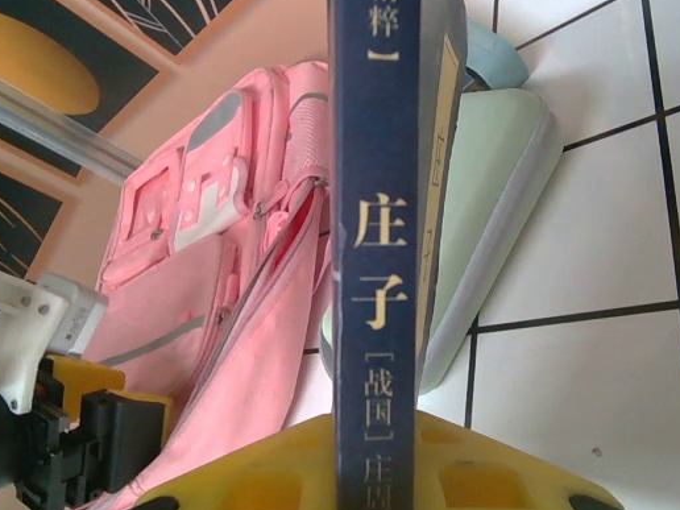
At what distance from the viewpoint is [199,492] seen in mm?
67

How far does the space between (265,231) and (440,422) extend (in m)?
0.320

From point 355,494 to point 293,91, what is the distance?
42.9 cm

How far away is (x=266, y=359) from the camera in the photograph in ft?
1.111

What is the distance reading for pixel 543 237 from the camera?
0.267 metres

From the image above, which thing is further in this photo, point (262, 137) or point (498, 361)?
point (262, 137)

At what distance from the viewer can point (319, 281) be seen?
14.82 inches

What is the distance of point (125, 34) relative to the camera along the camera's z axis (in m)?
0.606

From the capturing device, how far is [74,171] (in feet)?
2.624

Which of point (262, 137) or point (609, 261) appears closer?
point (609, 261)

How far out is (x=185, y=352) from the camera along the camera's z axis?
38.2 cm

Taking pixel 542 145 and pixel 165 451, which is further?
pixel 165 451

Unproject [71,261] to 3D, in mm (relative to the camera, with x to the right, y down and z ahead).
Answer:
(-391, 10, 770)

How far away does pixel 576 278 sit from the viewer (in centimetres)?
24.4

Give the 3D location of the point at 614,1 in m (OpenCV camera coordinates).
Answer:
(0.165, -0.151, 0.301)

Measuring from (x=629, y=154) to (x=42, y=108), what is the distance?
0.781 metres

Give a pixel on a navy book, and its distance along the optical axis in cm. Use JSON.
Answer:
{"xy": [380, 190], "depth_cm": 5.2}
